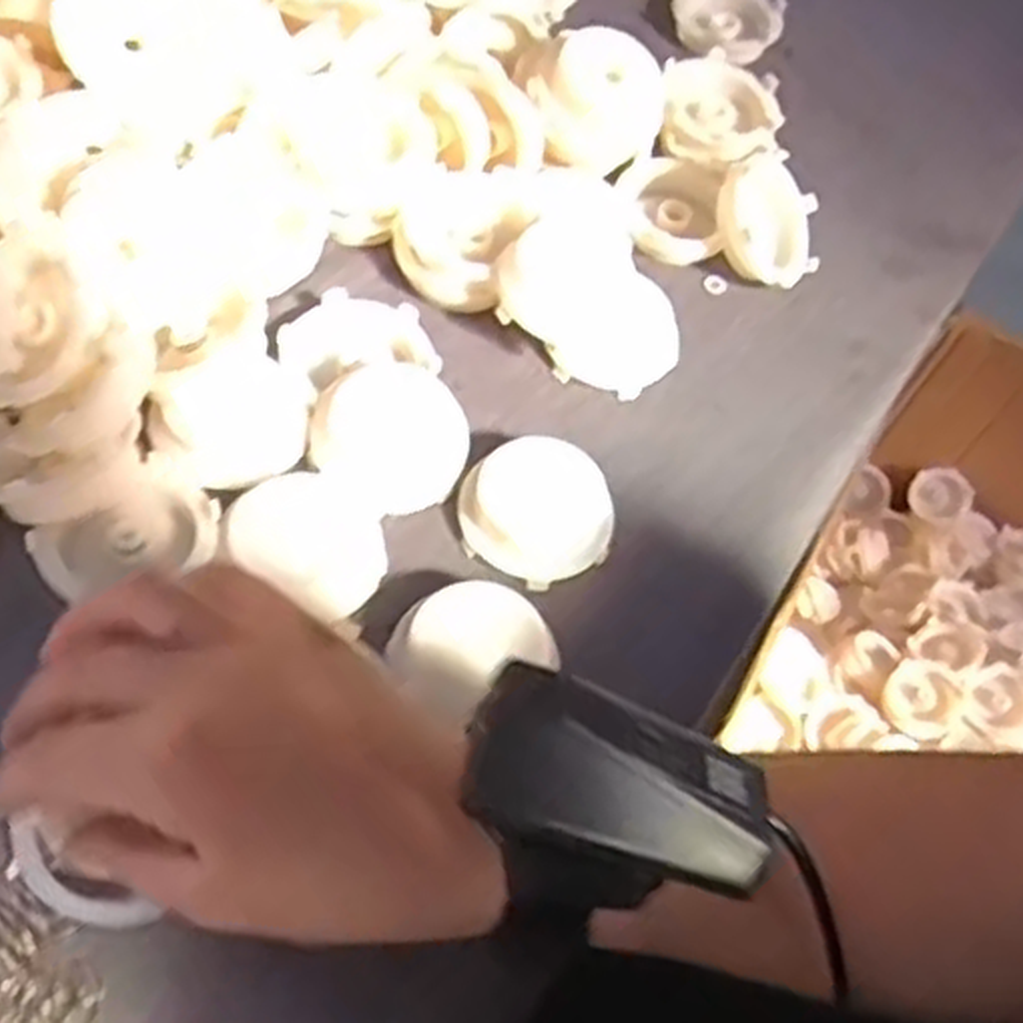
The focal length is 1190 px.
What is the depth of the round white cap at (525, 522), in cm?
41.1
